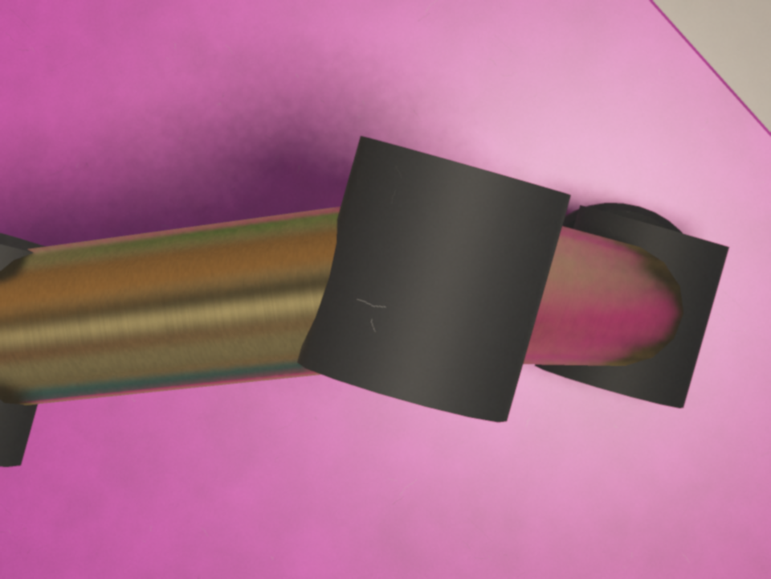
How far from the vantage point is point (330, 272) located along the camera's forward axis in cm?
108.5

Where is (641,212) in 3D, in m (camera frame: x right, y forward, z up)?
(0.148, 1.689, 0.045)

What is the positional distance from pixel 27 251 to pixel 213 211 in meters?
0.553

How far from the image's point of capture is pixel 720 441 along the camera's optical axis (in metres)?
1.728

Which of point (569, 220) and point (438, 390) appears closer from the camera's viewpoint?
point (438, 390)

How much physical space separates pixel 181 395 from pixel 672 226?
308mm

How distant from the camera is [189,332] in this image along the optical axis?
111.8 centimetres

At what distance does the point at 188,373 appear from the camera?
1134mm

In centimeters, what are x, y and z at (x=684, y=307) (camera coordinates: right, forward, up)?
(15.6, 151.3, -0.9)

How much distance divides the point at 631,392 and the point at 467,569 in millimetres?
264

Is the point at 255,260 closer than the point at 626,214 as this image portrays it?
Yes

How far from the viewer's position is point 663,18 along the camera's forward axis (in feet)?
5.639

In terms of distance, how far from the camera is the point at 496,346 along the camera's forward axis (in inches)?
42.15

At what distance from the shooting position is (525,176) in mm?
1724

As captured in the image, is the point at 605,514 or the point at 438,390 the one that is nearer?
the point at 438,390

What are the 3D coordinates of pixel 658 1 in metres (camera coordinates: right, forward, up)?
(0.236, 2.512, 0.248)

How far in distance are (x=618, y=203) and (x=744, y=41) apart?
855 millimetres

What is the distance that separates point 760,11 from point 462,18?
84.2cm

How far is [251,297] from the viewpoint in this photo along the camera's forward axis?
1.102 metres

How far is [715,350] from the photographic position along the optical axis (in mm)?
1726

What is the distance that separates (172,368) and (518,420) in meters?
0.620
